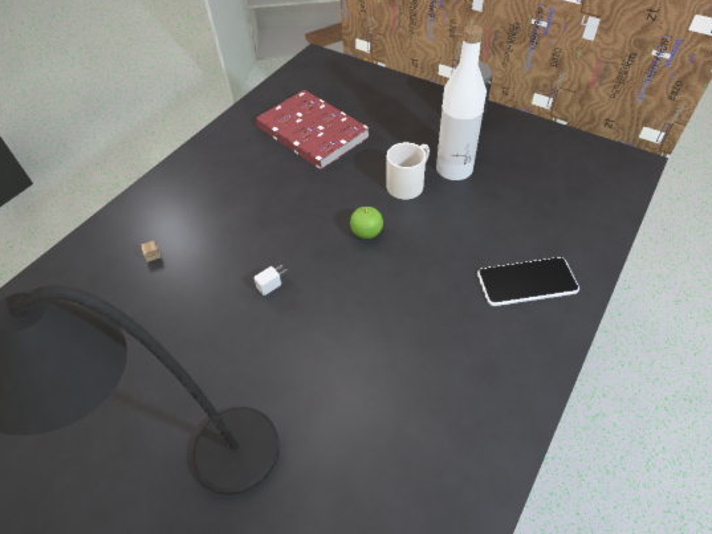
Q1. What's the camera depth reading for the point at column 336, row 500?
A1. 71.9 centimetres

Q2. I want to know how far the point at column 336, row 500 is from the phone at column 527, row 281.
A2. 47.1 centimetres

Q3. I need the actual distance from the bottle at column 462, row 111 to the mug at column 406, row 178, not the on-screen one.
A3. 15.7 centimetres

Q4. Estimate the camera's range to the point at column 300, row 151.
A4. 114.0 centimetres

